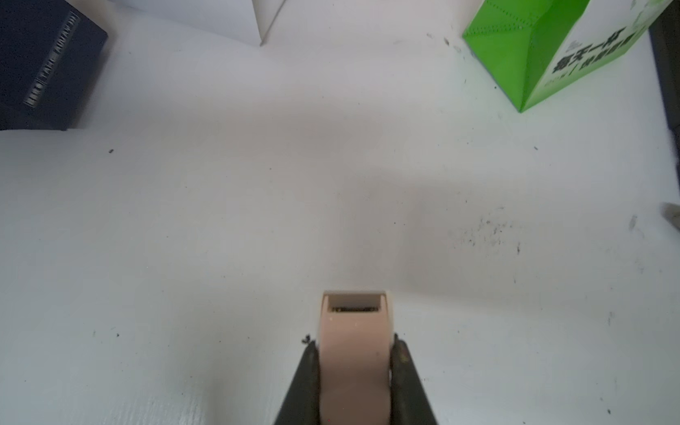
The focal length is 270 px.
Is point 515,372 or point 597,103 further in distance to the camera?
point 597,103

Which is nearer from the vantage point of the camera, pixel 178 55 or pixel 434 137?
pixel 434 137

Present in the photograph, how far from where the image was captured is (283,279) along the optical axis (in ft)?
0.817

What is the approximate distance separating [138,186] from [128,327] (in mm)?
128

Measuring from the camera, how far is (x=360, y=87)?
29.3 cm

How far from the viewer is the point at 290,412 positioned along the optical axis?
0.226 feet

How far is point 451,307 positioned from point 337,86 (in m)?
0.235

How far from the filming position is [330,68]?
11.97 inches

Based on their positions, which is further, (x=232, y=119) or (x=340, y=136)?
(x=232, y=119)

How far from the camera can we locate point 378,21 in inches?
12.36

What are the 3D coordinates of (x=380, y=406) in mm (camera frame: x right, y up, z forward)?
(12, -53, 82)

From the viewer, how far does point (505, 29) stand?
10.70 inches

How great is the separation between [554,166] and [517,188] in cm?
4.1

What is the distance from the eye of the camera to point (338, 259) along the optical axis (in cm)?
24.8

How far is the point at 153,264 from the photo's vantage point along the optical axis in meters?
0.267

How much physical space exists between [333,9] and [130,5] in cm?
26.0

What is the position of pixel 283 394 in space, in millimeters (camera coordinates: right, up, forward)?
(-45, -137, 225)

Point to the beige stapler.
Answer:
[354,317]
